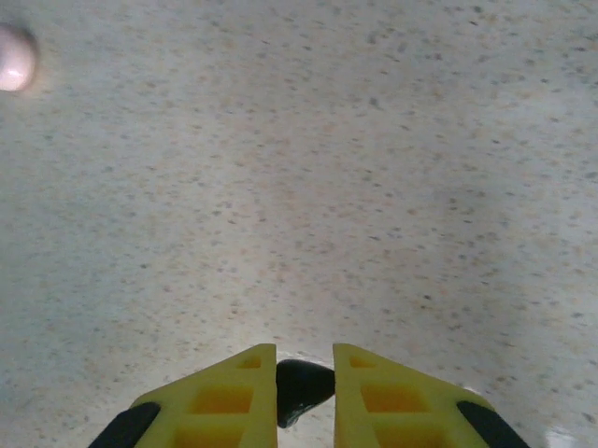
Along the camera's viewing axis, the surface at (454, 24) is 167 mm out.
Along the camera's viewing axis, the black earbud at pixel (301, 390) is 93 mm out.
Along the camera's viewing axis, the surface at (131, 85) is 247 mm out.
Along the camera's viewing axis, the surface at (69, 157) is 275 mm out.
